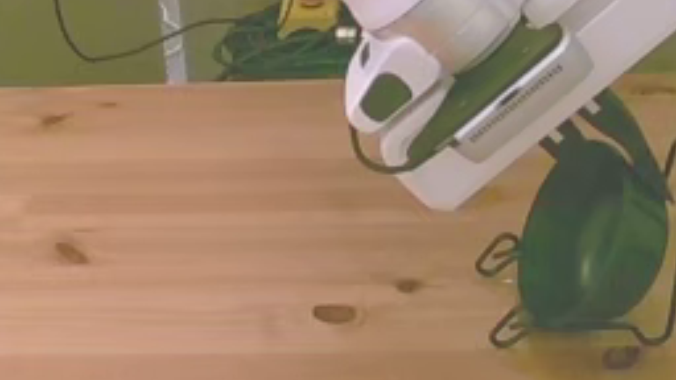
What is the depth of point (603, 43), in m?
0.578
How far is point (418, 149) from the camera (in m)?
0.620
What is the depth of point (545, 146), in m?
0.621
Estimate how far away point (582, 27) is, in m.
0.574
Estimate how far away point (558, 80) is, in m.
0.591
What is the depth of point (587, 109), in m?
0.607
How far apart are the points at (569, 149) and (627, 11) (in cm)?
9.3
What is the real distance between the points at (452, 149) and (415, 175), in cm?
2.7
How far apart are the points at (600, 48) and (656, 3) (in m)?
0.037
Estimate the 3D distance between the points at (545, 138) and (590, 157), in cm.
3.0
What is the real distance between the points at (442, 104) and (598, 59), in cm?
8.9
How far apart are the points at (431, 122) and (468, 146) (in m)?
0.027
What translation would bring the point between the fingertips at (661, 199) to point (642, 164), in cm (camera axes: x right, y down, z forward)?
-2.0, -2.1, -2.4
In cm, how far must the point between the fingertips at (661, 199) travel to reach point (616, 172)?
4.3
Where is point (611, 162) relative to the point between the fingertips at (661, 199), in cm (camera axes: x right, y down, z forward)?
-3.8, -2.3, -2.2
